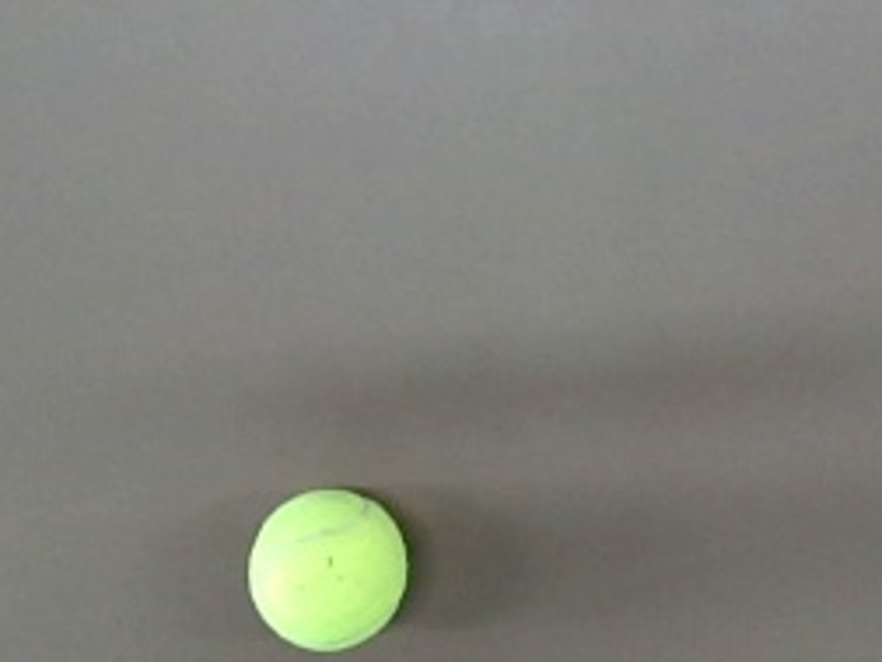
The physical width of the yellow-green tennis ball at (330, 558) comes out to 65 mm.
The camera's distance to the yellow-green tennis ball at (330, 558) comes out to 554 mm.
